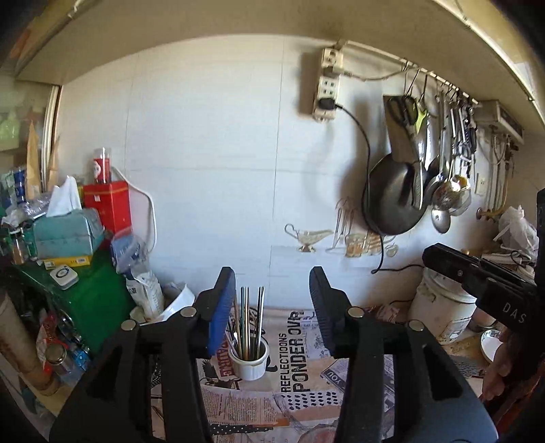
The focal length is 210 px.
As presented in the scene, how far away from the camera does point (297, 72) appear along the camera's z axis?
437 mm

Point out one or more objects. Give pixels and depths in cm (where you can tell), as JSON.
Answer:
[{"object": "pan", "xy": [395, 200], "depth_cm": 46.2}, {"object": "green box", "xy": [78, 293]}, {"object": "small white cup", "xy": [250, 365], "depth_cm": 37.1}, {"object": "white bucket", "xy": [443, 307], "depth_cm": 42.2}]

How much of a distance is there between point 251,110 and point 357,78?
11.98 inches

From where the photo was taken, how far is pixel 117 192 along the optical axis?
1.470ft

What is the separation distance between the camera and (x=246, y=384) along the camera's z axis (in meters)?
0.389

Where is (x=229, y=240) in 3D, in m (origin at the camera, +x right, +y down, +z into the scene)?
(-0.118, 0.055, 0.561)

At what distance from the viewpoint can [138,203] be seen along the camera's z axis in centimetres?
51.9

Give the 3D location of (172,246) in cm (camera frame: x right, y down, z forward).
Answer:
(-29.4, 8.0, 56.3)

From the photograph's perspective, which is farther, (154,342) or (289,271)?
(289,271)

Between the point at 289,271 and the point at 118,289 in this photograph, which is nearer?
the point at 118,289

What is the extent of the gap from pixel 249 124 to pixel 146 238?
0.439 m

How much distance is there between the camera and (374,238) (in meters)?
0.572

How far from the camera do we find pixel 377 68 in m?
0.420

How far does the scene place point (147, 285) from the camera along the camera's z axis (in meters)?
0.412

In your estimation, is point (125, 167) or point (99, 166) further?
point (125, 167)

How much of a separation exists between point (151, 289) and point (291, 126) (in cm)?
52.3

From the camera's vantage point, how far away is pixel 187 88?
0.440 m

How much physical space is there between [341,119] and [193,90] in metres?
0.392
